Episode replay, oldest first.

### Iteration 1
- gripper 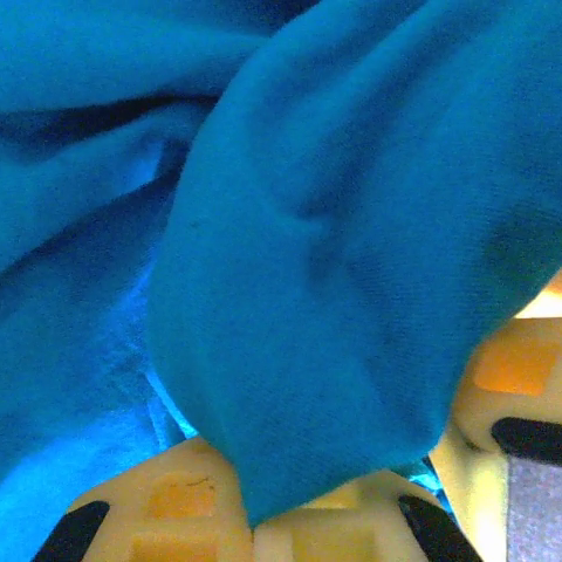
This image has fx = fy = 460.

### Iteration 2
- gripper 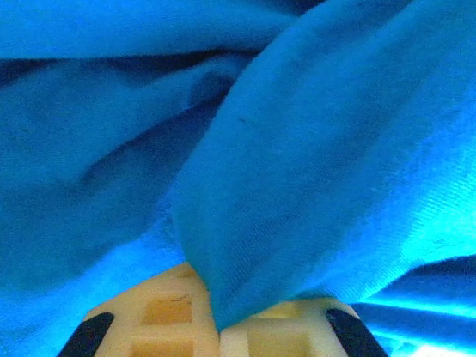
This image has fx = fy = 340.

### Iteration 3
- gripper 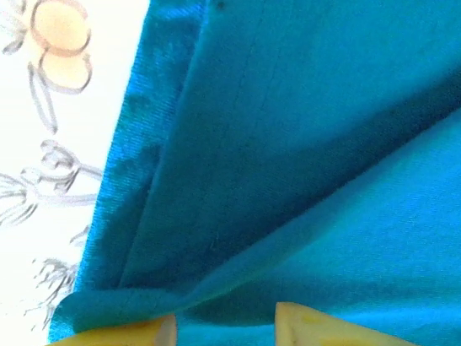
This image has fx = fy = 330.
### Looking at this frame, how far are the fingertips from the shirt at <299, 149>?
5.2 cm.

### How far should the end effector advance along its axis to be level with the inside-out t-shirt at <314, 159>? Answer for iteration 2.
0.5 cm.

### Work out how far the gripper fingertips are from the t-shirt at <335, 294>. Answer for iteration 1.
4.2 cm.

